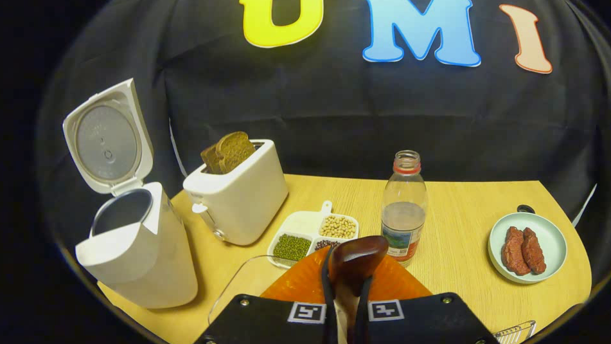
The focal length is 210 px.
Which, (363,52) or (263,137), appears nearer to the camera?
(363,52)

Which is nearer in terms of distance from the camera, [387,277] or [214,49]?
[387,277]

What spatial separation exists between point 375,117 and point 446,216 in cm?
35.8

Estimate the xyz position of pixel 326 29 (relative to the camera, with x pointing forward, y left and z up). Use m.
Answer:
(0.461, -0.038, 0.464)

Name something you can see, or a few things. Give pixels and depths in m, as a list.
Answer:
- wooden spoon (356,258): 0.087 m
- table (464,226): 0.314 m

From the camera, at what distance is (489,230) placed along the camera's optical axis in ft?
0.906

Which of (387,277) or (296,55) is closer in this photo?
(387,277)

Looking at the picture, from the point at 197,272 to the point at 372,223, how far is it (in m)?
0.393

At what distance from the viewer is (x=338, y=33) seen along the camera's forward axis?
0.457m

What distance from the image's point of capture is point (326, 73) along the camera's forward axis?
1.737 ft

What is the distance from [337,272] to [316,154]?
1.944 feet

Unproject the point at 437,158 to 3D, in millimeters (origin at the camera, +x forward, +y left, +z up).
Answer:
(524, -392, 42)

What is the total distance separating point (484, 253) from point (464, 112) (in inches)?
16.88

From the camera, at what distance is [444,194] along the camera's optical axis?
420mm

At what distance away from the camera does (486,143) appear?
0.430 meters

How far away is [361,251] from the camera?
0.088 meters

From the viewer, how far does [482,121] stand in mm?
411

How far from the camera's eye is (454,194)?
409 millimetres
